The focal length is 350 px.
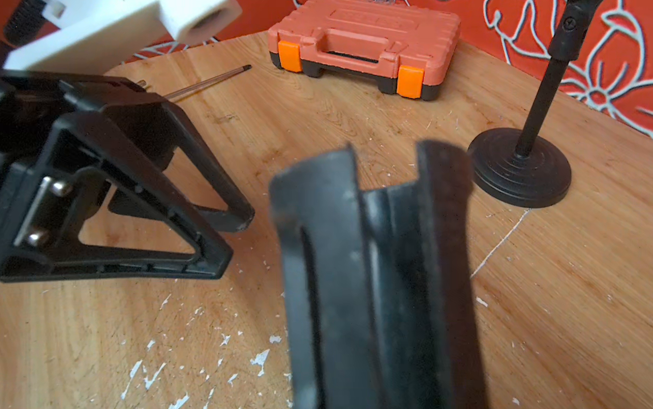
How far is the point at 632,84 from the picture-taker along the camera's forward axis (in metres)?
0.419

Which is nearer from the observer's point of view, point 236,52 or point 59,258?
point 59,258

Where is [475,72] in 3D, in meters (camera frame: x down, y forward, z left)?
(-0.202, 0.526, -0.244)

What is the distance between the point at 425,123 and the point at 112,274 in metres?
0.381

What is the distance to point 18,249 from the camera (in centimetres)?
14.6

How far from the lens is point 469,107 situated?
46.2 centimetres

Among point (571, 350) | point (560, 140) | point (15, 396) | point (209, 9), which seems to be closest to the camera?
point (209, 9)

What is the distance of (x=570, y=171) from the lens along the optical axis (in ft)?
1.144

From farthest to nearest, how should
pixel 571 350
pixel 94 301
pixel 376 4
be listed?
pixel 376 4
pixel 94 301
pixel 571 350

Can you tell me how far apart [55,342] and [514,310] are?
35.0 cm

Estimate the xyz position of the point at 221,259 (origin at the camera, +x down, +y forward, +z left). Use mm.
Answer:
(22, 168, 46)

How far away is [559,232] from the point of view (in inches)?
12.43

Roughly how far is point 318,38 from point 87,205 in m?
0.415

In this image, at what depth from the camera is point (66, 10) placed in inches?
6.39

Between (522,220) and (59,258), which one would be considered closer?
(59,258)

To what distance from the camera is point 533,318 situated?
0.266 metres

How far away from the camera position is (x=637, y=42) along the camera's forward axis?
0.396 metres

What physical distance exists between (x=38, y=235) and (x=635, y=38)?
24.15 inches

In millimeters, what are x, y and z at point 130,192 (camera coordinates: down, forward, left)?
(-5, 152, 77)

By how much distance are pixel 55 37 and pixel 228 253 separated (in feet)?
0.345

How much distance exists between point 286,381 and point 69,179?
7.15 inches

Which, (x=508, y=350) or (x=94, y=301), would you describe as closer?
(x=508, y=350)

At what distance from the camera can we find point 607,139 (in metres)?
0.400
